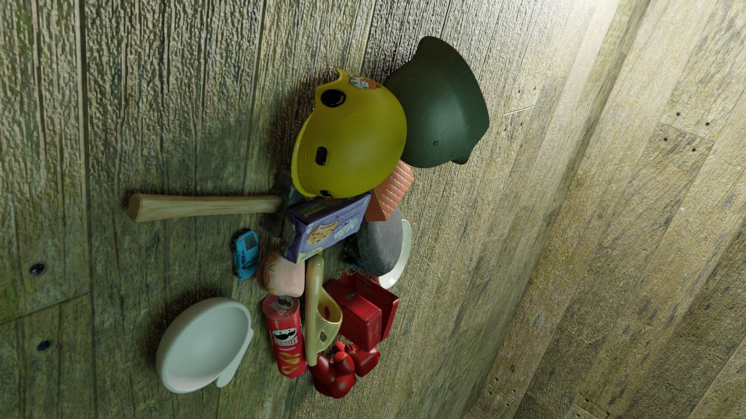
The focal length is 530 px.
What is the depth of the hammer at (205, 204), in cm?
82.5
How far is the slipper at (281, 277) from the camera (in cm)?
98.9
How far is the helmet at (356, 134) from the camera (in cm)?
90.4
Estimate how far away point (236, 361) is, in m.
1.05
